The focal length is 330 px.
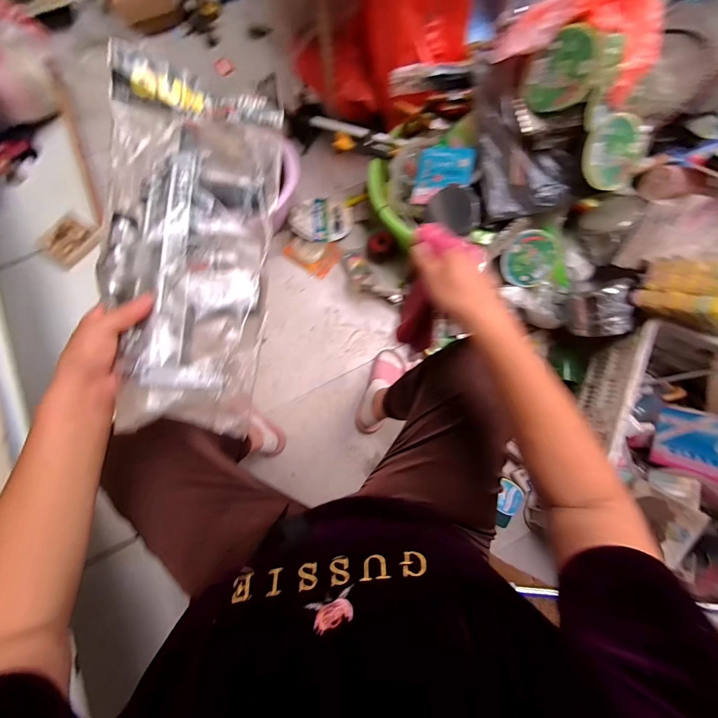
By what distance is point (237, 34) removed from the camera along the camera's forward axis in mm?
1427

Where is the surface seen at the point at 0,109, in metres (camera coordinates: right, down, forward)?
(-1.138, -0.792, 1.053)

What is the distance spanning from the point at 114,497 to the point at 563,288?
3.502 ft

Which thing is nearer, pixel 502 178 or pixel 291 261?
pixel 502 178

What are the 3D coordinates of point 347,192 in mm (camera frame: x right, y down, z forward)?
(-40, -574, 1144)

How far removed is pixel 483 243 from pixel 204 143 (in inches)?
26.64

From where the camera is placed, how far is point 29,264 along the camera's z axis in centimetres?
95.8

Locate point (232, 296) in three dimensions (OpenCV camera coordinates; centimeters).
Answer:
(-14.3, -7.1, 37.5)

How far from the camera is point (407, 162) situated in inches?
35.94

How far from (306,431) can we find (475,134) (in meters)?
0.880

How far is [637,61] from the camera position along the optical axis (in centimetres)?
66.9

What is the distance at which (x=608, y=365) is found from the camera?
0.810 metres

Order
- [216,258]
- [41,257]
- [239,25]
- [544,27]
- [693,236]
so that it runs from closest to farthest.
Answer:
[216,258] → [544,27] → [693,236] → [41,257] → [239,25]

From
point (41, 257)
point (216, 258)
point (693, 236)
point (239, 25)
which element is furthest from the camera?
point (239, 25)

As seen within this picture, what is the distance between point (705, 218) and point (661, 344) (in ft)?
1.066

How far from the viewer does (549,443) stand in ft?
1.080

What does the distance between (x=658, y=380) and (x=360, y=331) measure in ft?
2.572

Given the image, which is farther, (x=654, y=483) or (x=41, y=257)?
(x=41, y=257)

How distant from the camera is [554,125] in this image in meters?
0.712

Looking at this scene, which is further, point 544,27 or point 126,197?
point 544,27

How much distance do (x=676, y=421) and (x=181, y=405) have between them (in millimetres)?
951

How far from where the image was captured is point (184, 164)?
0.396 metres

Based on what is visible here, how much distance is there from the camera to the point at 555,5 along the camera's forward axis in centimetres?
63.6
